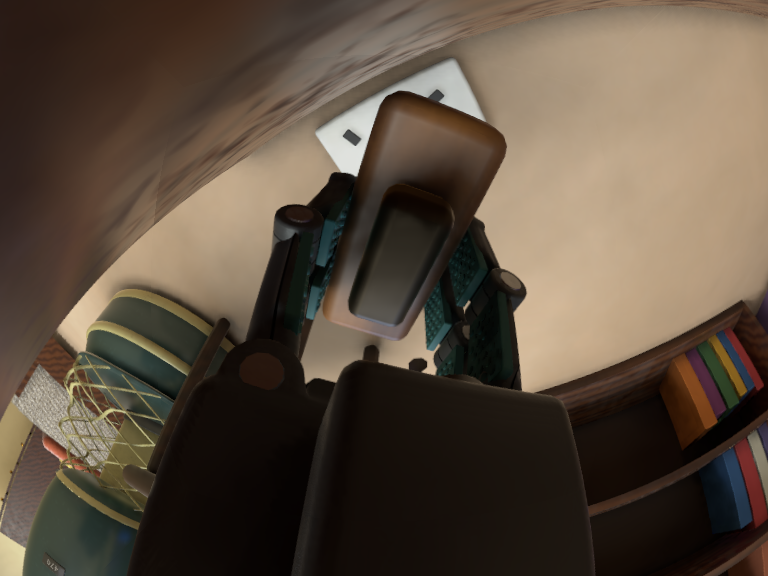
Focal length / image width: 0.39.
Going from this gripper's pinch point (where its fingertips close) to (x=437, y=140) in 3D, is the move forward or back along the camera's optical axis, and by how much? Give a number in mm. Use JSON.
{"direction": "back", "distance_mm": 43}

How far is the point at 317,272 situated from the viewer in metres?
0.119

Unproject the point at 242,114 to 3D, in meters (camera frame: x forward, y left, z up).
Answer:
(0.094, 0.056, 0.068)

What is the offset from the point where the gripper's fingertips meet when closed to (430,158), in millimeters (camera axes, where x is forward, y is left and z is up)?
(-39, -12, 30)

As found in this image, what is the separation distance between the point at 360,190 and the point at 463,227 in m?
0.043

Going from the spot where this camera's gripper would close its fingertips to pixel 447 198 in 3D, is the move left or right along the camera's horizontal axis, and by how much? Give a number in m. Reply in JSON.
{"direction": "right", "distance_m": 0.020}

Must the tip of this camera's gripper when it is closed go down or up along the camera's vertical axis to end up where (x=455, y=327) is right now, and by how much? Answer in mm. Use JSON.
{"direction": "down", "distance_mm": 31}

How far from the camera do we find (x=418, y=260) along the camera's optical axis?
103 mm

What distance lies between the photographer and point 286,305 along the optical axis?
0.206 feet

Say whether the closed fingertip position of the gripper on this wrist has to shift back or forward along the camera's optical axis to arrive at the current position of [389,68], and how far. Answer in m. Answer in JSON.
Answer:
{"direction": "forward", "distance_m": 0.136}

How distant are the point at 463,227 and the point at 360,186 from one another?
0.043m

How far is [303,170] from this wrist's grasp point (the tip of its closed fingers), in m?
0.318

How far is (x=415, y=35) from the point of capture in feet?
0.388

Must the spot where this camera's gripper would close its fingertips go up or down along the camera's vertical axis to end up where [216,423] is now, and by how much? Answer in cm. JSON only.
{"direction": "down", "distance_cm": 3.5}

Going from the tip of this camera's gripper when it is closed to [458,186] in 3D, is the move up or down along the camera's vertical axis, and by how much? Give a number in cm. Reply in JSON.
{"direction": "up", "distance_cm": 2.2}

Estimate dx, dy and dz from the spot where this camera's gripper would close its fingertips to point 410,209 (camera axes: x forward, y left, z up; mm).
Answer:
(-44, -4, 10)

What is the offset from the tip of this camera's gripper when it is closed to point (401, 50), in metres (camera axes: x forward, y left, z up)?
(0.024, -0.008, 0.149)

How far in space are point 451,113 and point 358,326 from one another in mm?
110

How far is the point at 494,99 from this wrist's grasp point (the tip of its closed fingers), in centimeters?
31.0

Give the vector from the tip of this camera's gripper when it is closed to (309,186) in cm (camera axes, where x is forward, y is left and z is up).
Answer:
(26.9, 11.2, 13.2)
